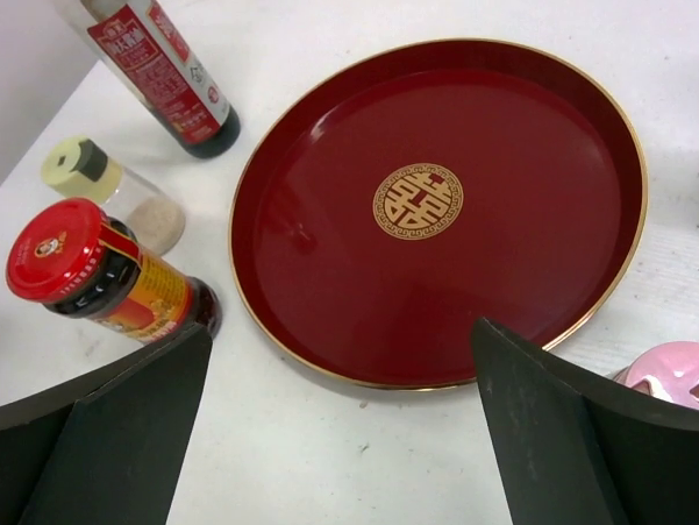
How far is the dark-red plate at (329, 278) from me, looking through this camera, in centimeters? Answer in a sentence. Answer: The dark-red plate at (329, 278) is at a depth of 34.7 cm.
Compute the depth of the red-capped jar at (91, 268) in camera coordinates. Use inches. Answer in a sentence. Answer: Along the camera's viewing axis, the red-capped jar at (91, 268) is 9.8 in out.
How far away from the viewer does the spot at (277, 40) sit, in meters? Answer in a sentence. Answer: The spot at (277, 40) has a depth from the camera of 0.520 m.
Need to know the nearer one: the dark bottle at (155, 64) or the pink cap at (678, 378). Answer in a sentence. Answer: Between the dark bottle at (155, 64) and the pink cap at (678, 378), the one more in the foreground is the pink cap.
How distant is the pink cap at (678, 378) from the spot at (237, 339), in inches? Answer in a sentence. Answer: The estimated distance from the pink cap at (678, 378) to the spot at (237, 339) is 11.1 in.
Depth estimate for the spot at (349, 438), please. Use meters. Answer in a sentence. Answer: From where the picture was taken, the spot at (349, 438) is about 0.293 m away.
